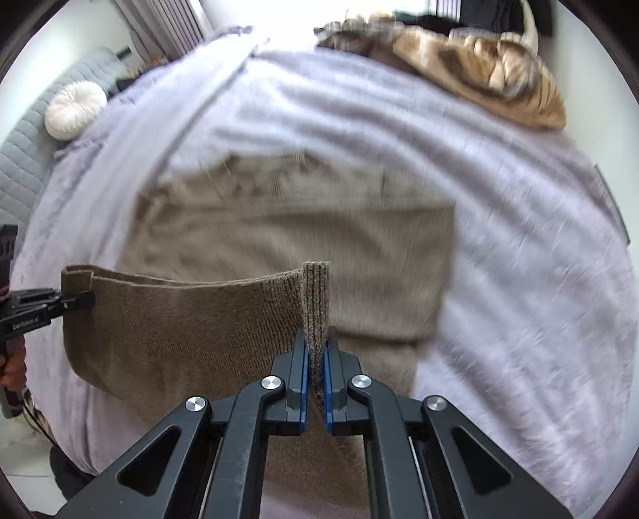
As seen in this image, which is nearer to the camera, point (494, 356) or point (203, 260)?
point (494, 356)

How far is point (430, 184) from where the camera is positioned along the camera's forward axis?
0.811 ft

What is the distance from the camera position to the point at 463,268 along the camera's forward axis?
8.48 inches

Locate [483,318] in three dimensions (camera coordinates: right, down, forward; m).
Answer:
(0.163, 0.044, 0.191)

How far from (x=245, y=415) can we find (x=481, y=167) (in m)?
0.328

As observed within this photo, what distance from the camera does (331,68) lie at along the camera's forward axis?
366 mm

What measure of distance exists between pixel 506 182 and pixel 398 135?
14.9cm

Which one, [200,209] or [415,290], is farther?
[200,209]

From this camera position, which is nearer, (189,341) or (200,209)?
(189,341)

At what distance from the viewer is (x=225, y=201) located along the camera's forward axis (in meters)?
0.295

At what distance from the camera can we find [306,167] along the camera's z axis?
273 millimetres

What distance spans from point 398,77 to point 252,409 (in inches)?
19.81

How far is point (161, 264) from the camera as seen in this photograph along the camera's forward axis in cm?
27.7

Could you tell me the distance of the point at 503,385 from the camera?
15.5 centimetres

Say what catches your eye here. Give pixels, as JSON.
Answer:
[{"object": "round white cushion", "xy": [76, 110]}, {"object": "grey quilted headboard", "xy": [20, 172]}]

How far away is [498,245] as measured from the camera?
0.207 meters

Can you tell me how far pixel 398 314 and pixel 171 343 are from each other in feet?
0.613

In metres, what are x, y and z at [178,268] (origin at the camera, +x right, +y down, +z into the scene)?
(-0.164, -0.005, 0.267)
